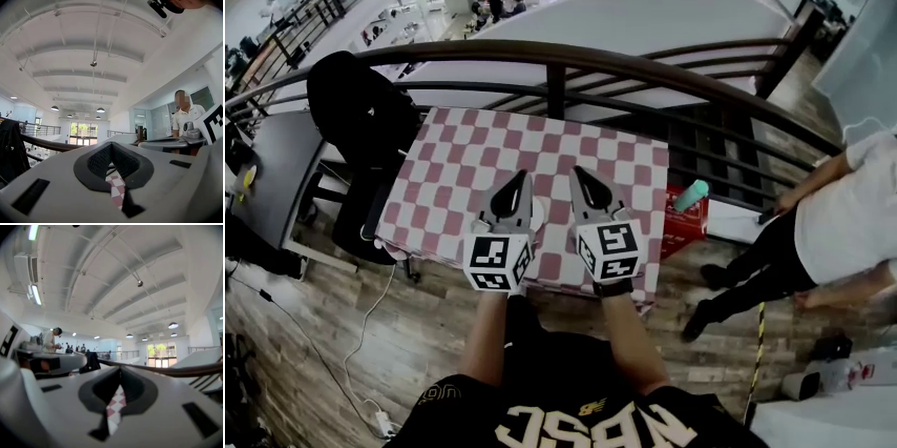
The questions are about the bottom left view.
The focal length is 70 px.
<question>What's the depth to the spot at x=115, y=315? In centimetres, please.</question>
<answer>504.1</answer>
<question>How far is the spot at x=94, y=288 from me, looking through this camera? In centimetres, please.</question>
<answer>253.3</answer>
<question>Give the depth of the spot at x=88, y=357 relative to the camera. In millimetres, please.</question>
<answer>1079</answer>
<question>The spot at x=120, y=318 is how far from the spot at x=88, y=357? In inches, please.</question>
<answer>192.5</answer>
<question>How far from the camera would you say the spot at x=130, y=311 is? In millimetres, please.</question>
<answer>4326</answer>
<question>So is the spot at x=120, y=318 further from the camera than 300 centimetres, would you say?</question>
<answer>Yep</answer>
